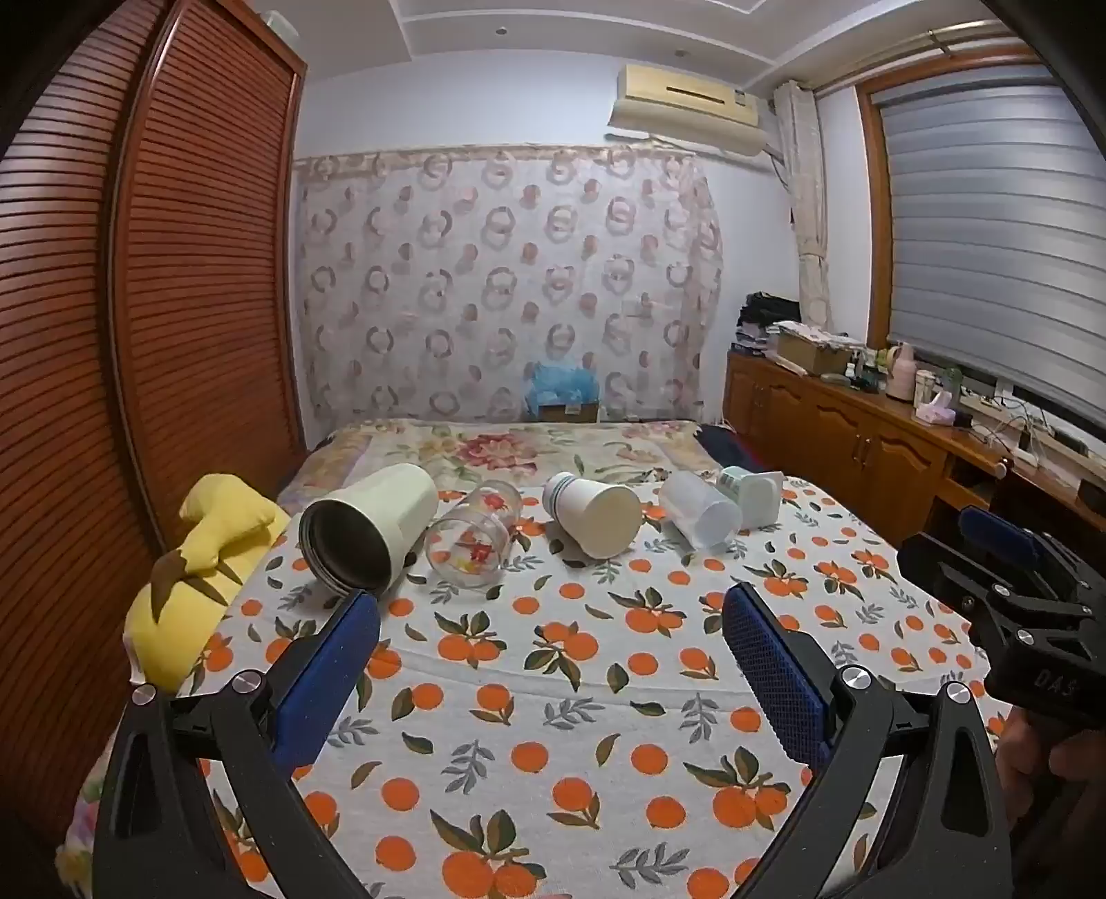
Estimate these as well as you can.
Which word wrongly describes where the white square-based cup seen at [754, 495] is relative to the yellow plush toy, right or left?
Left

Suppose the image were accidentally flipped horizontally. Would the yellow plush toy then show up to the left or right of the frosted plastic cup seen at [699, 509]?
Right

